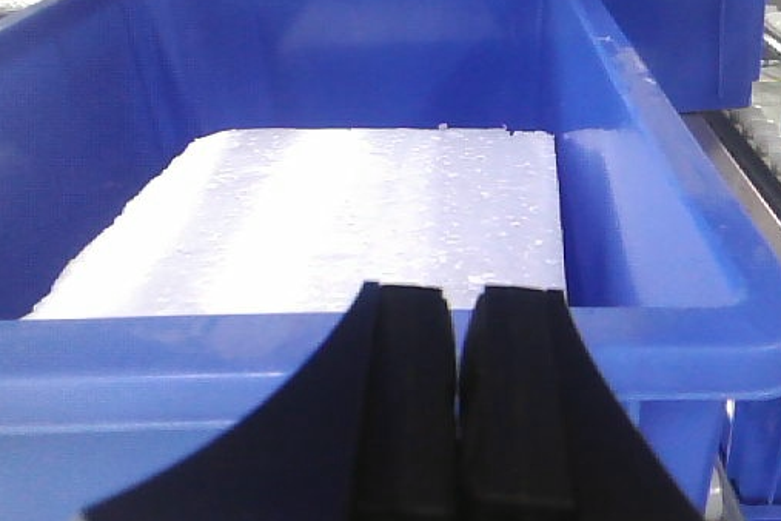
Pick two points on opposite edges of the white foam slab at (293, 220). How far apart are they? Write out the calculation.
Real size ≈ 24.2 cm
Edge pixels: (110, 225), (559, 214)
Size in the image = √((559 - 110)² + (225 - 214)²) = 449 px
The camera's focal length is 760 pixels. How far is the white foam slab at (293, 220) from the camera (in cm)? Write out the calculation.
Distance = focal length × real size / size in the image = 760 × 24.2 / 449 = 41.0 cm
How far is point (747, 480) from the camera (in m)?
0.76
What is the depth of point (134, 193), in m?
0.54
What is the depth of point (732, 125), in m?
0.72
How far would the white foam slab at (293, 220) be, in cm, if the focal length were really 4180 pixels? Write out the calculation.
Distance = focal length × real size / size in the image = 4180 × 24.2 / 449 = 225.3 cm
